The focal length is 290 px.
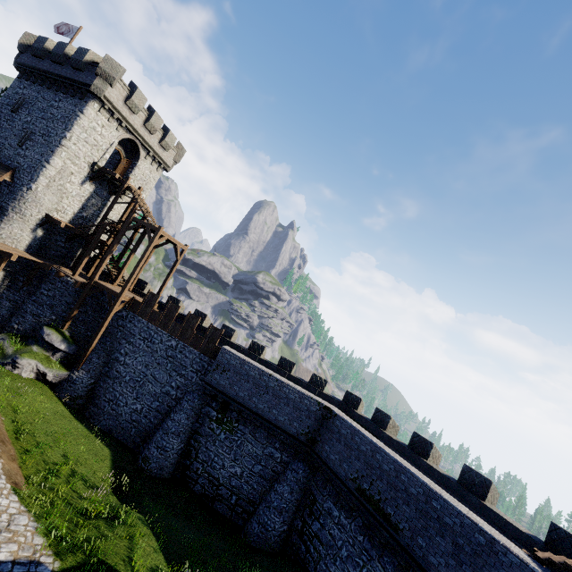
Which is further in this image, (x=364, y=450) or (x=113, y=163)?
(x=113, y=163)

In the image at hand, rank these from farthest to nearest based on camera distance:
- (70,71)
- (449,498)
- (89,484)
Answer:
(70,71)
(89,484)
(449,498)

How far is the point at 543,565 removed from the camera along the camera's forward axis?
9461 mm

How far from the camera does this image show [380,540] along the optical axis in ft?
41.1

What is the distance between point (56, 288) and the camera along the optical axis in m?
22.7

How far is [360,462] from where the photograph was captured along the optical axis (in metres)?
14.6

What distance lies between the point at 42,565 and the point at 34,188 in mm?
24626

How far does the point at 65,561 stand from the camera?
915 cm

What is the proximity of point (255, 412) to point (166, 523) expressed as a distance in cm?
683

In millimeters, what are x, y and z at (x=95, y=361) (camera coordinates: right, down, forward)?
(-14094, 5578, 21125)

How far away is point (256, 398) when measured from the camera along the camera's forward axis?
61.3ft

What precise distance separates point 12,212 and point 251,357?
70.9 ft

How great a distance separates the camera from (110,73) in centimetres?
2316

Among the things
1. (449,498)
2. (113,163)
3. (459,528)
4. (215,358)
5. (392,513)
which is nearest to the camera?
(459,528)

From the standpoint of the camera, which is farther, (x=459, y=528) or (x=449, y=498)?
(x=449, y=498)

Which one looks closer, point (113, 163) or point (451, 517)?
point (451, 517)

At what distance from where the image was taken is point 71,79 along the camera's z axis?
23719 mm

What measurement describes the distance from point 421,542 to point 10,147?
37.9 metres

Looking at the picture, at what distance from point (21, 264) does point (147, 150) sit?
15.8 metres

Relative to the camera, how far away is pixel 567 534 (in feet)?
37.4

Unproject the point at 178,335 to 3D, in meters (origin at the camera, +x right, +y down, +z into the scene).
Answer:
(-7.97, 3.67, 21.16)

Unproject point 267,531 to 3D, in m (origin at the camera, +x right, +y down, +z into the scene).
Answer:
(-1.01, 13.50, 15.73)

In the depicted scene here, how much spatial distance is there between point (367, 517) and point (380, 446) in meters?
3.03
